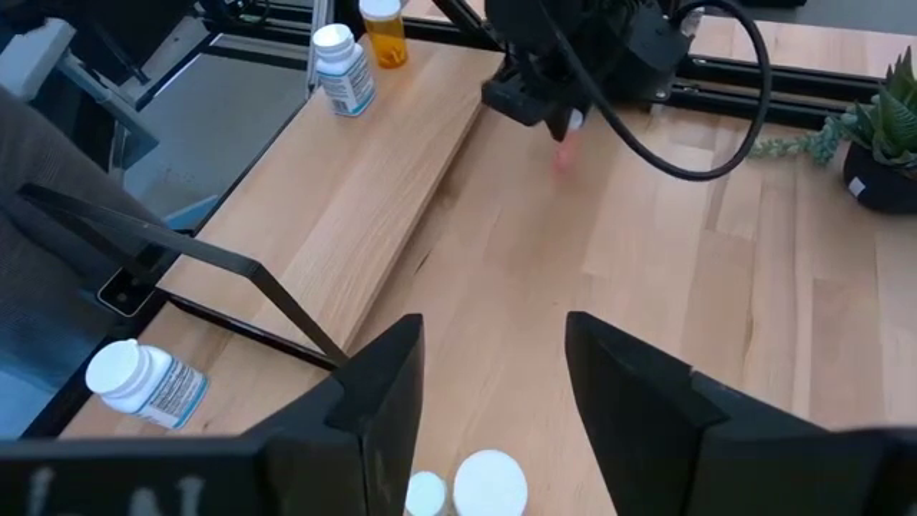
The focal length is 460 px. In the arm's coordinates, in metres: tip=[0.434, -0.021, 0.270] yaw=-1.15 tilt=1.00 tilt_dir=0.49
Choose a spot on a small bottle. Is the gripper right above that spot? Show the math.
Small bottle: pixel (148, 386)
Going straight down, the gripper lands at: (510, 492)
Offset right in the image: about -0.268 m
Offset up in the image: about 0.075 m
Image right, in the arm's axes = (cos(yaw), sin(yaw)) = (cos(-1.15), sin(-1.15)) = (0.408, -0.913)
Image up, in the arm's axes = (-sin(yaw), cos(yaw)) = (0.913, 0.408)
Move = offset right * image right + offset up * image up = -0.268 * (0.408, -0.913) + 0.075 * (0.913, 0.408) = (-0.041, 0.275) m
Target = tip + move = (0.434, -0.021) + (-0.041, 0.275) = (0.393, 0.254) m
Length of the move = sqrt((-0.041)^2 + 0.275^2) = 0.278 m
Lined up (within 0.02 m)? 0.278 >= 0.02, so no
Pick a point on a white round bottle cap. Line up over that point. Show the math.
White round bottle cap: pixel (489, 486)
Going straight down, the gripper lands at: (510, 492)
Offset right in the image: about -0.013 m
Offset up in the image: about 0.003 m
Image right, in the arm's axes = (cos(yaw), sin(yaw)) = (cos(-1.15), sin(-1.15)) = (0.408, -0.913)
Image up, in the arm's axes = (-sin(yaw), cos(yaw)) = (0.913, 0.408)
Move = offset right * image right + offset up * image up = -0.013 * (0.408, -0.913) + 0.003 * (0.913, 0.408) = (-0.003, 0.013) m
Target = tip + move = (0.434, -0.021) + (-0.003, 0.013) = (0.431, -0.008) m
Length of the move = sqrt((-0.003)^2 + 0.013^2) = 0.013 m
Already lined up (within 0.02 m)? 0.013 < 0.02, so yes
